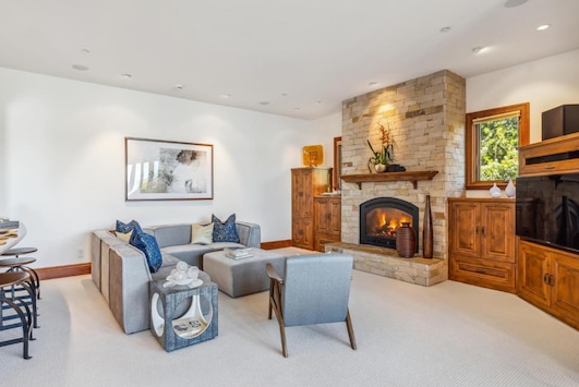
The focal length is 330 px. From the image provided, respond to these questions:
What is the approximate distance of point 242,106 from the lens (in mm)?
6601

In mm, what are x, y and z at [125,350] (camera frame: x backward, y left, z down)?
(-2689, 1348, 1291)

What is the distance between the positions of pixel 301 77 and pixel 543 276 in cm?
387

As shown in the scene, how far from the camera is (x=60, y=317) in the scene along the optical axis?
131 inches

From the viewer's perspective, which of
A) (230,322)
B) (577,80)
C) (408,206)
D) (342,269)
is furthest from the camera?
(408,206)

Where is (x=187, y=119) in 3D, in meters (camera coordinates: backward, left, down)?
(-6.03, 1.88, -1.35)

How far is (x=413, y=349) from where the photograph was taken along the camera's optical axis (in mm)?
2780

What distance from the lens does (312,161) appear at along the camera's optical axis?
284 inches

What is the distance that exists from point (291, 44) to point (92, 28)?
210 centimetres

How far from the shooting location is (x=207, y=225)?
577 centimetres

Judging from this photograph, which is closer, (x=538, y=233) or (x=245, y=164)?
(x=538, y=233)

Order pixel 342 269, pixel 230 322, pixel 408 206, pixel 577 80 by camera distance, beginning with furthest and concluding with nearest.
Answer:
pixel 408 206
pixel 577 80
pixel 230 322
pixel 342 269

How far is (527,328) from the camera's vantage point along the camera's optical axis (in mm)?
3242

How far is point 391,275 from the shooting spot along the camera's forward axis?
493cm

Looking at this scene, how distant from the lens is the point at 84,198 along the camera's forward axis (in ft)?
16.4

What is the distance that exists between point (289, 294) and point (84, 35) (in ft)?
11.3

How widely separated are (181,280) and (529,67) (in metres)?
5.01

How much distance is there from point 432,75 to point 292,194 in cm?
374

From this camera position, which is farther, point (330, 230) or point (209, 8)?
point (330, 230)

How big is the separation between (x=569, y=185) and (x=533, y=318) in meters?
1.38

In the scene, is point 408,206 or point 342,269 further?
point 408,206

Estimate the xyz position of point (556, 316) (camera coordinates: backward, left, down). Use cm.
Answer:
(-347, -269, 124)

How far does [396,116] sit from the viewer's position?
17.7 ft
